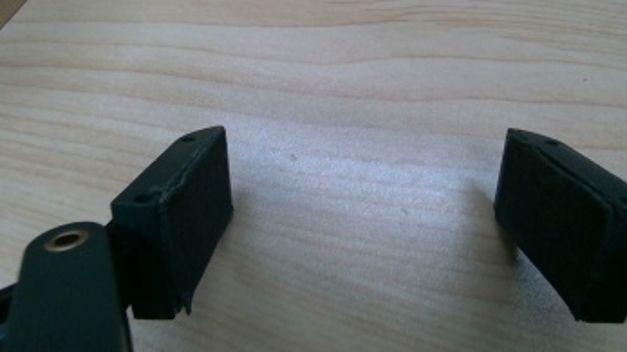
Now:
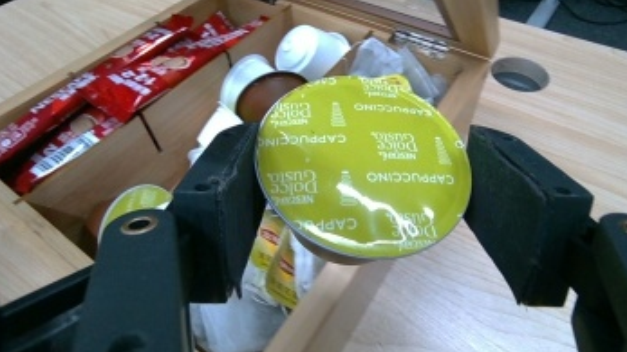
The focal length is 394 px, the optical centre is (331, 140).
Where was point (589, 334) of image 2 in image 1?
on the gripper
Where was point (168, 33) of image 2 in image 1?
out of view
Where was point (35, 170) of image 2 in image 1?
out of view
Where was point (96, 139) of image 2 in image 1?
out of view
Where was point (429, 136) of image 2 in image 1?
moved
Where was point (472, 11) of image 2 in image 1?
out of view
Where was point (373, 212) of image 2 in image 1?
moved
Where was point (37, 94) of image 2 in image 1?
out of view
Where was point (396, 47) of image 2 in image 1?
out of view
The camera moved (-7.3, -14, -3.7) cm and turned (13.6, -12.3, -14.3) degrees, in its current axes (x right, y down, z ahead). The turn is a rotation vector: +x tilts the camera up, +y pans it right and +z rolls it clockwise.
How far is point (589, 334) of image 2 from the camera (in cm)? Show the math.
In image 1: it moves with the camera, so can't triangulate
Depth ≈ 6.4 cm
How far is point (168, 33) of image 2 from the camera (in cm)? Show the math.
In image 1: out of view, so can't triangulate
Depth ≈ 26.7 cm
